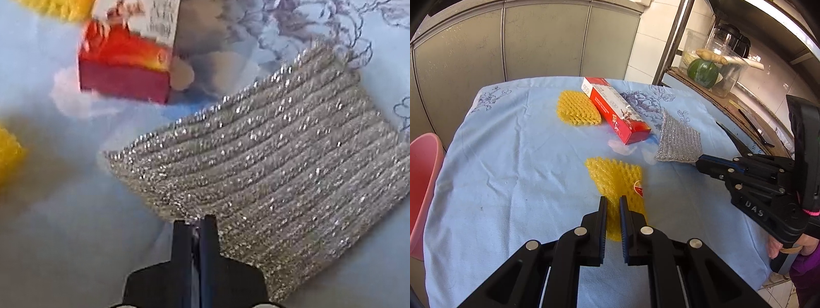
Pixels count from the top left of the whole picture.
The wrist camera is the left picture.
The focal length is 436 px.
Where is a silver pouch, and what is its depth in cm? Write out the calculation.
Position in the image: (282, 161)
Opposite edges: (219, 101), (346, 251)
Size in pixels = √((346 − 219)² + (251 − 101)²) = 197 px
Physical size ≈ 8.0 cm
Depth = focal length × physical size ÷ size in pixels = 436 × 8.0 ÷ 197 = 17.7 cm
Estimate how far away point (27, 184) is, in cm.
16.5
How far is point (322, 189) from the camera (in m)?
0.165
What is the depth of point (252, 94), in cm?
18.8
